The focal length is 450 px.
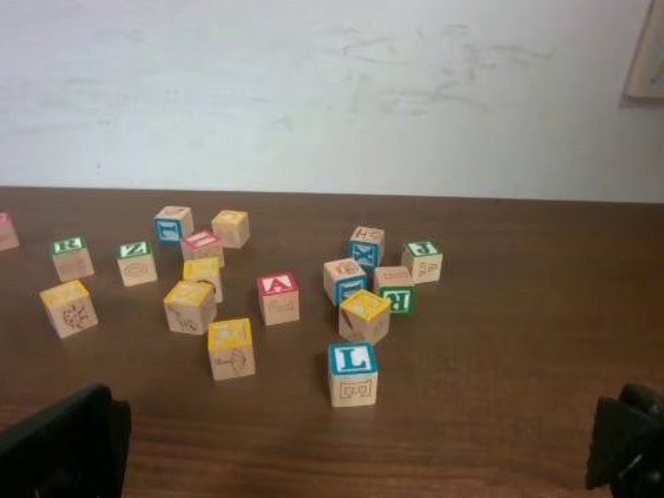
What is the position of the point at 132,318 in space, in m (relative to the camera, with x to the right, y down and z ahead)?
(-0.172, 0.060, 0.386)

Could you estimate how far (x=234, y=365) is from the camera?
32.3cm

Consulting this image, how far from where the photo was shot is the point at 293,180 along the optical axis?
0.626 m

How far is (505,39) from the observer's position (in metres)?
0.522

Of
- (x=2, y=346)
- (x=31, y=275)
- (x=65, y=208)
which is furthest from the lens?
(x=65, y=208)

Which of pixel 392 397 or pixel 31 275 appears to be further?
pixel 31 275

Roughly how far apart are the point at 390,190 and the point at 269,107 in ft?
0.650

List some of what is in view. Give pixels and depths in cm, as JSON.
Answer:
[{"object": "yellow cube", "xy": [230, 339], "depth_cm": 31.9}, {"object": "white wall", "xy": [313, 83], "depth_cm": 55.7}]

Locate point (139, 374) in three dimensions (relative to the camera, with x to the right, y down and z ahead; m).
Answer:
(-0.142, 0.092, 0.330)

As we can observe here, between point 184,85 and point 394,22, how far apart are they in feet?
0.882

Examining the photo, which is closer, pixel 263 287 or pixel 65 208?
pixel 263 287

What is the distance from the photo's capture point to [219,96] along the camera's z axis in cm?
57.0

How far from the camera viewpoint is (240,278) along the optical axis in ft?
1.450

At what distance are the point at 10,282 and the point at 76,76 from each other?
284mm

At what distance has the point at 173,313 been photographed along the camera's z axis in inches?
14.20

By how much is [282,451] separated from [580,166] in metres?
0.542

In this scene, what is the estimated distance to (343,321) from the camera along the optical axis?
357mm

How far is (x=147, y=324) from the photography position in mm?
381
